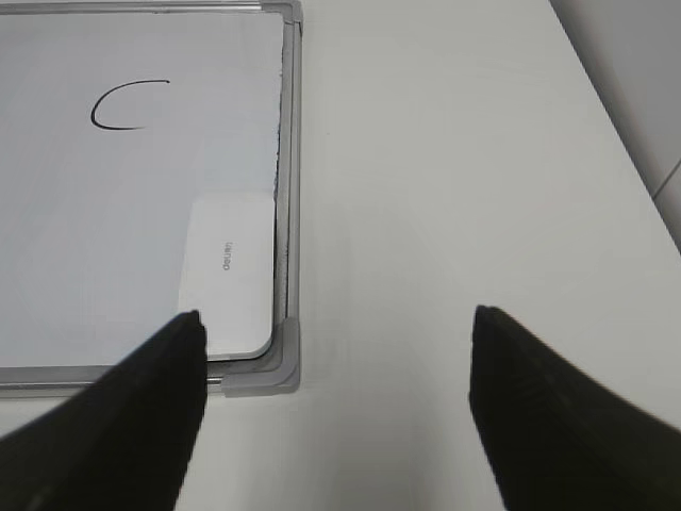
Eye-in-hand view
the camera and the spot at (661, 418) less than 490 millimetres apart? Yes
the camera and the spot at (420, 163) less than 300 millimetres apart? No
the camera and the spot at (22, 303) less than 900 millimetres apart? Yes
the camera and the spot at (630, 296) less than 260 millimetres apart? No
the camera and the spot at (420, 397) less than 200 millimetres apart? No
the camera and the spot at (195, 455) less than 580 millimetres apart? Yes
